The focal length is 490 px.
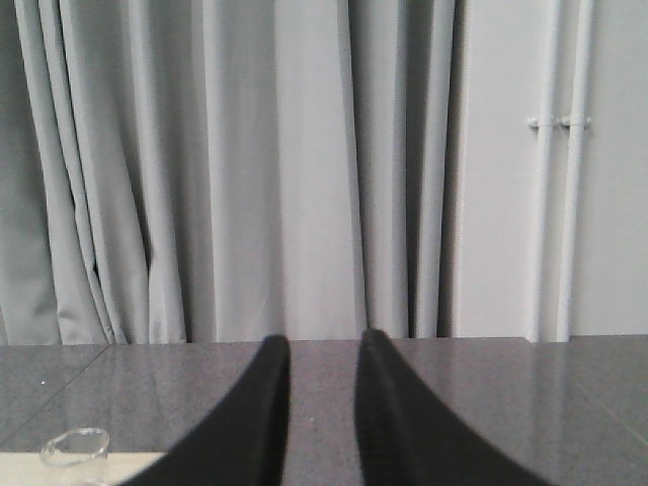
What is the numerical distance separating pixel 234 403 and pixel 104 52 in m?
0.80

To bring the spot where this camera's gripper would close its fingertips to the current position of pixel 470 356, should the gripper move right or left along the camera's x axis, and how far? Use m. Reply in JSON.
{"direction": "right", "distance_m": 0.209}

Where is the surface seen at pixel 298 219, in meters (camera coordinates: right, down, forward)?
(-0.048, -0.021, 0.795)

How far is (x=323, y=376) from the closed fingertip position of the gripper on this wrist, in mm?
587

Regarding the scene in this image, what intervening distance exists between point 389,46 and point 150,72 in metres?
0.36

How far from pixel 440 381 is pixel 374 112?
1.331 feet

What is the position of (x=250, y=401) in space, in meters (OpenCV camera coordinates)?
(-0.013, 0.028, 0.083)

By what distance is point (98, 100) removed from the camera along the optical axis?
2.449ft

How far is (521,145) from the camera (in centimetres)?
75.3

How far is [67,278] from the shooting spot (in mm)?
788

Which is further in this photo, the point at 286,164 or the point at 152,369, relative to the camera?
the point at 286,164

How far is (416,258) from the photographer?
2.650 ft

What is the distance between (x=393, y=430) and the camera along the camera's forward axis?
0.07 meters

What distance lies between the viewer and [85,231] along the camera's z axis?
2.519ft

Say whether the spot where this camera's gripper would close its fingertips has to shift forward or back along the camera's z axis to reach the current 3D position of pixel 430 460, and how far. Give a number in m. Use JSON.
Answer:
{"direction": "back", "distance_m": 0.051}

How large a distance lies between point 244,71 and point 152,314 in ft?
1.36

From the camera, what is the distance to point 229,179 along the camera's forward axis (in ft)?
2.50

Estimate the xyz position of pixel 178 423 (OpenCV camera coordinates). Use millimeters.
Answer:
(-170, 218, 569)

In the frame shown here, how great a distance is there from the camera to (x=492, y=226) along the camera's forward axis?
77.6 centimetres

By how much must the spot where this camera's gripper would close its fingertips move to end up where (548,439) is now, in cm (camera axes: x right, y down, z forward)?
(23.2, 18.7, 41.0)

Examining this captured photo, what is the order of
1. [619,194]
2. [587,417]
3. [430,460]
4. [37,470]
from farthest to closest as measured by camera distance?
[619,194] > [587,417] > [37,470] > [430,460]

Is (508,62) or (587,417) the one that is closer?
(587,417)

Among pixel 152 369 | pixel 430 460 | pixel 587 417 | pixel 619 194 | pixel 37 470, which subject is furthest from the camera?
pixel 619 194

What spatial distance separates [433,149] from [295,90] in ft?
0.76

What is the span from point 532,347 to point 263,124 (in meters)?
0.54

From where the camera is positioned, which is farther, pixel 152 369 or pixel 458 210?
pixel 458 210

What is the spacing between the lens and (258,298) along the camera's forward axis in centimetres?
80.8
